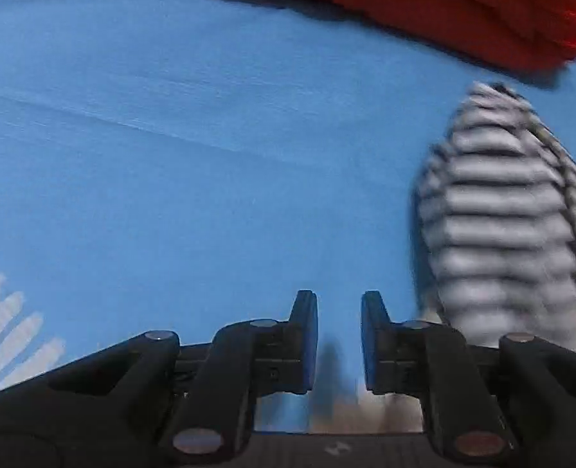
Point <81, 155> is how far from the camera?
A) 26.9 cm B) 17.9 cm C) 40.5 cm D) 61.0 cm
A)
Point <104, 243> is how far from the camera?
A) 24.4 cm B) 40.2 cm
A)
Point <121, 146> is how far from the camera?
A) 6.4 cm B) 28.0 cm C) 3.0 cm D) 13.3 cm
B)
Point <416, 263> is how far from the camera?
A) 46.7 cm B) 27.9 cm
B)
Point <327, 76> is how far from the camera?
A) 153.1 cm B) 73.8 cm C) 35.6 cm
C)
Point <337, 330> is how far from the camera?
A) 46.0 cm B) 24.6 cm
B)
